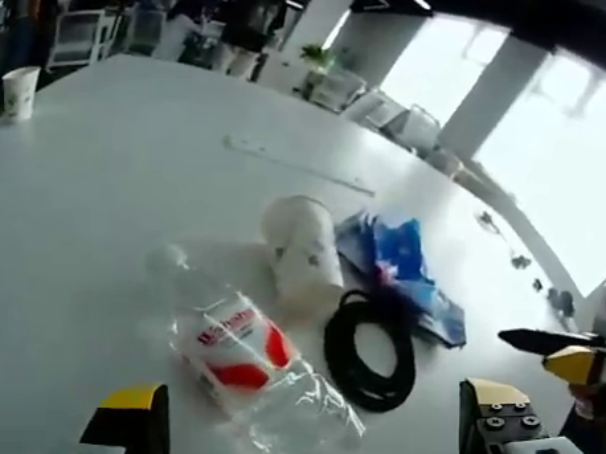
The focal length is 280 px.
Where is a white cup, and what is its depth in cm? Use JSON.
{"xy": [298, 229], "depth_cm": 22.7}
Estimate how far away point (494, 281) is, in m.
0.579
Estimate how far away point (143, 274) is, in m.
0.197
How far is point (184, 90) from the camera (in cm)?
50.2
